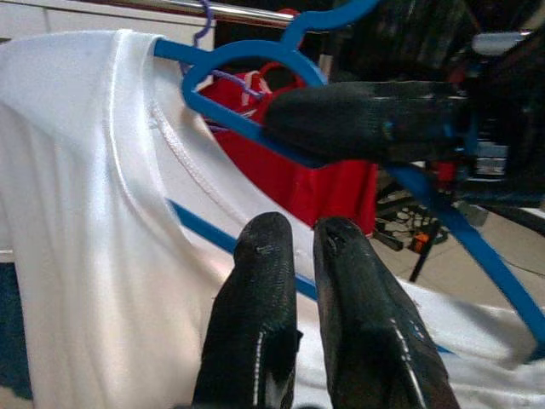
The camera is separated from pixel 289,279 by 6.8 cm.
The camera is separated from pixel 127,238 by 22.4 cm.
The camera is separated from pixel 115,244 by 22.7 cm.
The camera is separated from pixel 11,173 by 25.4 cm.
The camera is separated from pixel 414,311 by 6.3 cm.
